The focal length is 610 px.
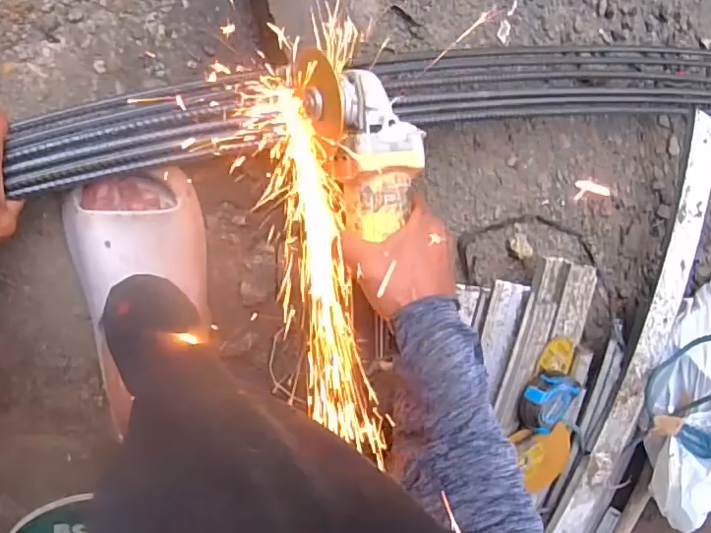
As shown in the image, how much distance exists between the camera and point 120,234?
0.484 metres

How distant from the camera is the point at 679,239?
2.447 ft

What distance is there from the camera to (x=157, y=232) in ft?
1.639

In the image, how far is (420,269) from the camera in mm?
490

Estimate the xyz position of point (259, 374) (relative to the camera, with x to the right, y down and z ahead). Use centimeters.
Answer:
(-10.3, 11.6, 64.1)

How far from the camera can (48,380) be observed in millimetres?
543

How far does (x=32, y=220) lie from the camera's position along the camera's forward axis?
498 millimetres

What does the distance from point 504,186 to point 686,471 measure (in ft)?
1.482

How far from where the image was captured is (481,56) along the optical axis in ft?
2.195

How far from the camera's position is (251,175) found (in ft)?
1.875

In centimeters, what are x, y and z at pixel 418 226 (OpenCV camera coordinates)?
(5.3, -3.3, 50.3)

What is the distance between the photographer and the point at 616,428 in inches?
30.21

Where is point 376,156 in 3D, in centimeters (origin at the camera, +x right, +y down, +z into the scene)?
(1.9, -8.7, 48.0)
